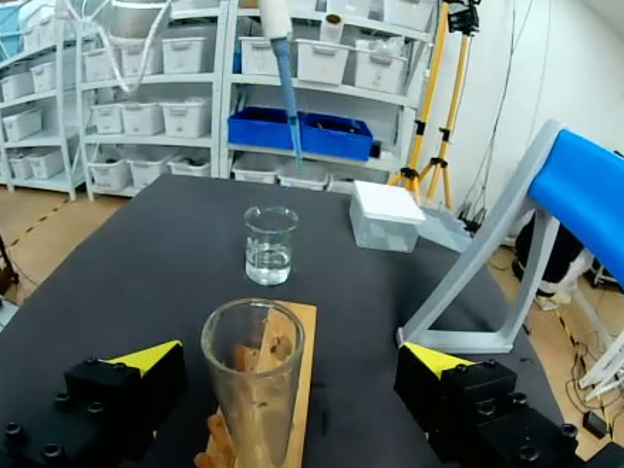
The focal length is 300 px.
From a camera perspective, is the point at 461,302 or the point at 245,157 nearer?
the point at 461,302

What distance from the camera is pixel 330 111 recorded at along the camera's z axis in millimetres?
2127

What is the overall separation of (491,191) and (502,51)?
1227mm

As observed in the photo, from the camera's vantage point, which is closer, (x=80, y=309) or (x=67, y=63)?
(x=80, y=309)

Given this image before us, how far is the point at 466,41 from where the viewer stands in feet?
4.61

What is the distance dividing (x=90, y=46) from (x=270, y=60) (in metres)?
1.78

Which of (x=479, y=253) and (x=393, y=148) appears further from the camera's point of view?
(x=393, y=148)

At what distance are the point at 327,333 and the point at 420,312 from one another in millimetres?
103

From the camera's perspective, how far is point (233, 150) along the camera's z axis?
1938 mm

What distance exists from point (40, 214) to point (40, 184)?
1.568 feet

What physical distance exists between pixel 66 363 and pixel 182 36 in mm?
2346

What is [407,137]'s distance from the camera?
2052mm

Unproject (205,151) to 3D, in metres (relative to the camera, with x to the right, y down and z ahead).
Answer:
(-0.791, -0.624, 2.093)

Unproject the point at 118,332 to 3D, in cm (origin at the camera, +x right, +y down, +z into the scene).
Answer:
(-21.0, 10.7, 26.6)

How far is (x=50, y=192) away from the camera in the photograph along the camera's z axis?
6.605 ft

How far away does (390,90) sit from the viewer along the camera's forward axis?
1.55m

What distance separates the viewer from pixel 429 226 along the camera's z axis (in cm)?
49.0

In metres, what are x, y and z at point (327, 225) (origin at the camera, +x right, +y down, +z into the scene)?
(0.027, -0.015, 0.528)

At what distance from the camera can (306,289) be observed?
1.241 ft

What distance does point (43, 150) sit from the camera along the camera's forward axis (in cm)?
199.5

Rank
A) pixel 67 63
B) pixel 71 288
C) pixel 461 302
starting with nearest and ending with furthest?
pixel 71 288 → pixel 461 302 → pixel 67 63

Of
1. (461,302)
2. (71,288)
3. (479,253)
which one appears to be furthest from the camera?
(461,302)

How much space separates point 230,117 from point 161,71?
64.1 centimetres
